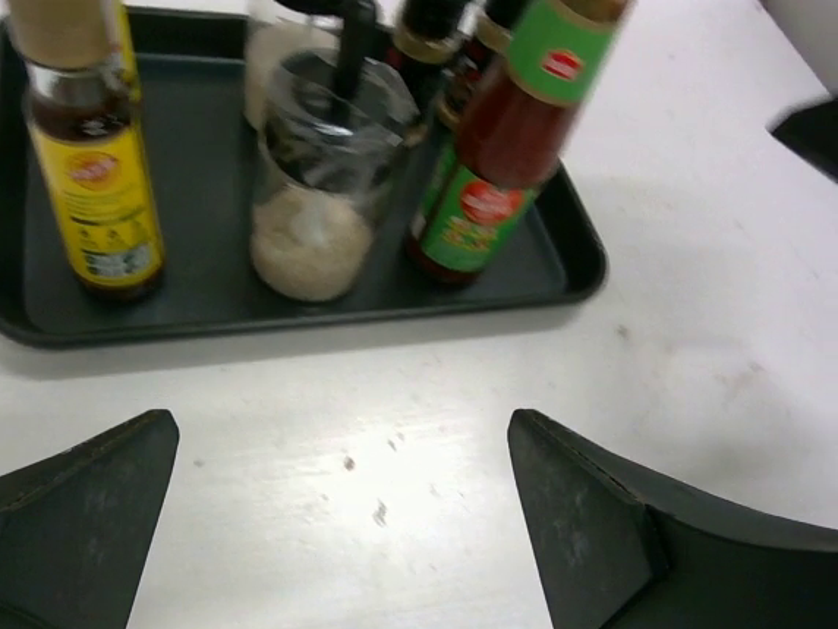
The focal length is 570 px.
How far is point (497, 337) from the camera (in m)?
0.334
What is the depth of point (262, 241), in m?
0.294
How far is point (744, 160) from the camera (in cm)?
48.0
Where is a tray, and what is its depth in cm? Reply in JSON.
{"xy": [201, 145], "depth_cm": 35.0}
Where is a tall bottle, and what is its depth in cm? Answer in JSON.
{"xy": [517, 120], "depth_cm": 24.6}
